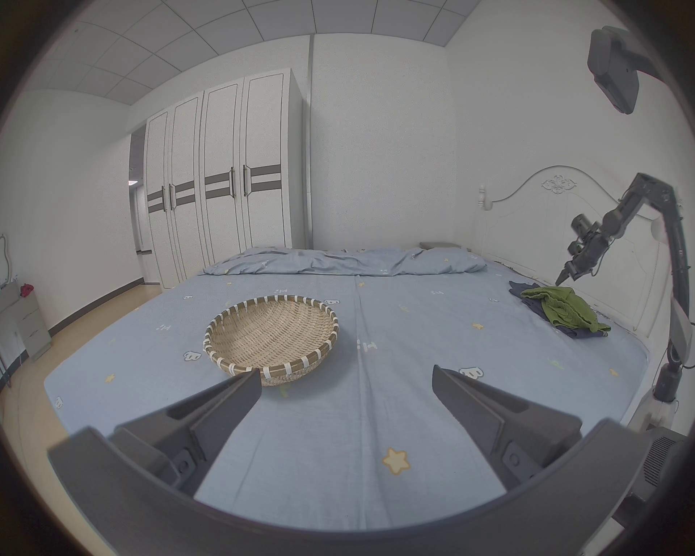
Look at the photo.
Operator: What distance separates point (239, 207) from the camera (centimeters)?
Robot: 128.2
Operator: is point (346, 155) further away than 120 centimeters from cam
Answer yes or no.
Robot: Yes.
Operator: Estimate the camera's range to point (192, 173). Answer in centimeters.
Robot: 115.5
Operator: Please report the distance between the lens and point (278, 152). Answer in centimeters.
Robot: 116.7
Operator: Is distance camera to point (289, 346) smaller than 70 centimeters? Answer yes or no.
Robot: Yes.
